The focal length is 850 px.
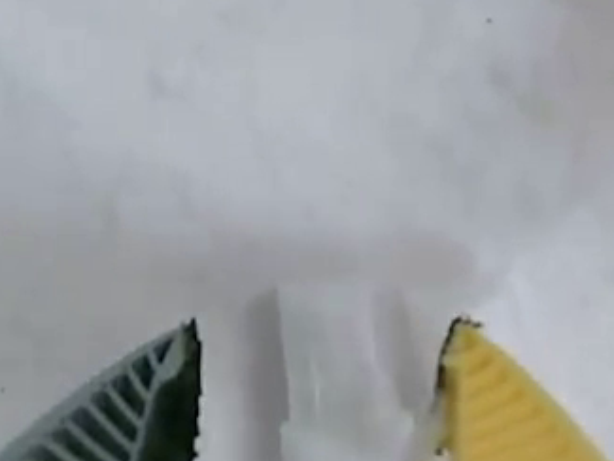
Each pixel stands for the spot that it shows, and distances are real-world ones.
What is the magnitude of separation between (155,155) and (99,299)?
27mm

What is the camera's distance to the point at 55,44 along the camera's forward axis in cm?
14.7

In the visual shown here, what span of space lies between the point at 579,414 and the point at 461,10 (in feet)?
0.227

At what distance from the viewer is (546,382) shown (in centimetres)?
14.3

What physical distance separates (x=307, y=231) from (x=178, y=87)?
0.033 m

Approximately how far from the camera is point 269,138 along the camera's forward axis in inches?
5.69

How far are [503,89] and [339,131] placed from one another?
0.091ft

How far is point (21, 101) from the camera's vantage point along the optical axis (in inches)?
5.82

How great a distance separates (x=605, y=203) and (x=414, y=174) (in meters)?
0.031

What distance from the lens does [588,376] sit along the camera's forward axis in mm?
142

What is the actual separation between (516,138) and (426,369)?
0.041 meters

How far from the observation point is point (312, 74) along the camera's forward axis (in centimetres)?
14.3

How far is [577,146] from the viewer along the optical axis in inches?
5.54

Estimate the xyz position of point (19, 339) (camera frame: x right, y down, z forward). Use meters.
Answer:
(-0.051, 0.019, 0.150)

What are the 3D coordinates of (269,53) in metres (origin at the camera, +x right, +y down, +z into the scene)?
(-0.006, -0.030, 0.144)

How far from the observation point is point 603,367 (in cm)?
14.2

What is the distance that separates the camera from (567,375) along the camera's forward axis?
0.143 m

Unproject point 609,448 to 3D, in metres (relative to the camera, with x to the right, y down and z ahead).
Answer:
(0.049, 0.036, 0.143)
